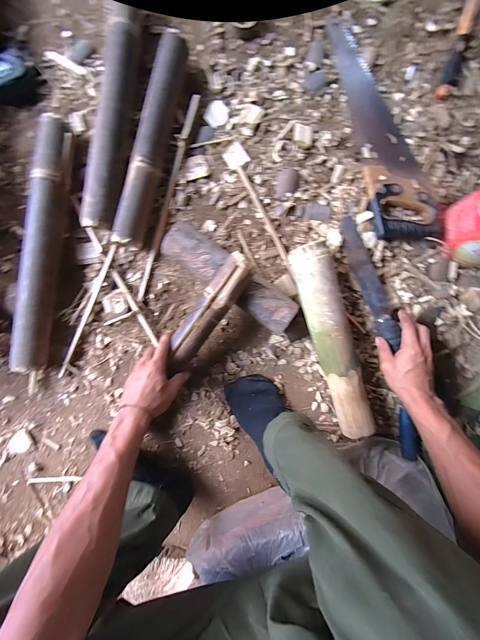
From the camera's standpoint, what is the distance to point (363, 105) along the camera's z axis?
515mm

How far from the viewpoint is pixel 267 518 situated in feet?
1.503

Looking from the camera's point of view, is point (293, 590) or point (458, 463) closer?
point (293, 590)

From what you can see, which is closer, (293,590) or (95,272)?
(293,590)

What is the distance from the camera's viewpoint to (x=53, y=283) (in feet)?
1.606

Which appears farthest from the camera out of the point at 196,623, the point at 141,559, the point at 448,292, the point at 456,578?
the point at 448,292

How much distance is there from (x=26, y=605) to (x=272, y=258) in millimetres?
551

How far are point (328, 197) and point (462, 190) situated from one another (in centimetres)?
27.4

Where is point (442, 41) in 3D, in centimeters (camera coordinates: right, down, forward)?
(41.9, -57.6, 53.9)

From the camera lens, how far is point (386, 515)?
0.194 m

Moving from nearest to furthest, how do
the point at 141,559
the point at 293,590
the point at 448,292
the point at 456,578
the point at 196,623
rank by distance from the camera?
the point at 456,578 < the point at 293,590 < the point at 196,623 < the point at 141,559 < the point at 448,292

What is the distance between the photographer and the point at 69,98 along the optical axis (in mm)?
519

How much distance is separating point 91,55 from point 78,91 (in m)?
0.080

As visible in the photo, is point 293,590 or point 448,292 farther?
point 448,292

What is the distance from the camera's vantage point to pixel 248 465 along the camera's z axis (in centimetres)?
53.6

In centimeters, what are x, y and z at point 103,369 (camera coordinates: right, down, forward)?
(-27.7, 10.1, 52.7)

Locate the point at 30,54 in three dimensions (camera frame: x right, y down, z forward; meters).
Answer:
(-0.416, -0.527, 0.517)

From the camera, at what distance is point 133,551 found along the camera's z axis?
38.2 cm

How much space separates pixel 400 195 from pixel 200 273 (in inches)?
15.83

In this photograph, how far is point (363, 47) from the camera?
0.542 m

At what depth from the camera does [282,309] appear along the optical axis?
18.71 inches

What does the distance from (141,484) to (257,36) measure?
89.1cm

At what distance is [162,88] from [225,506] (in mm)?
815
